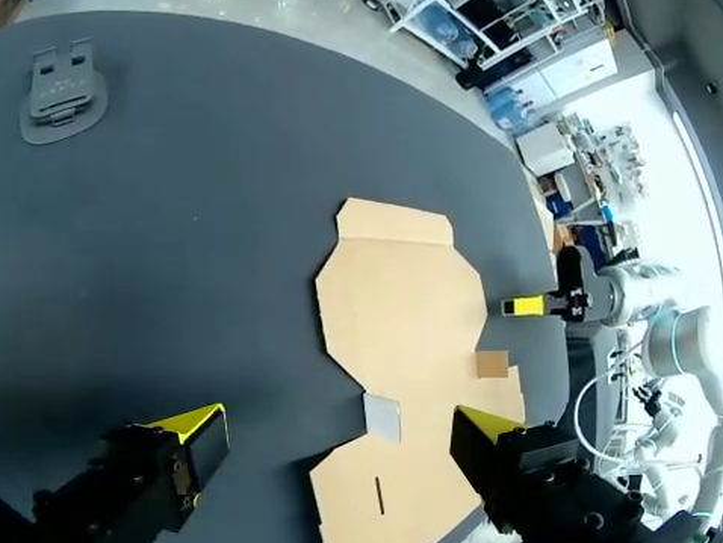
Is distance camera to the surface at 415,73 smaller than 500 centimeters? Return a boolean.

True

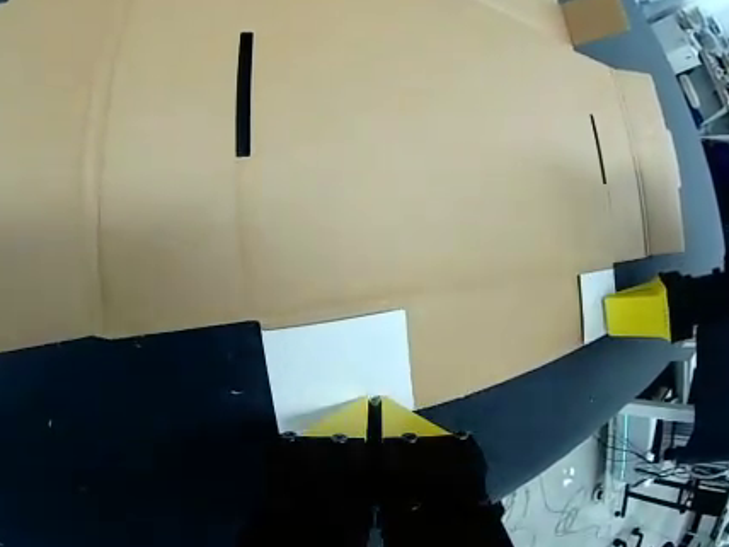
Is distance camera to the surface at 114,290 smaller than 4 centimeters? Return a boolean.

False

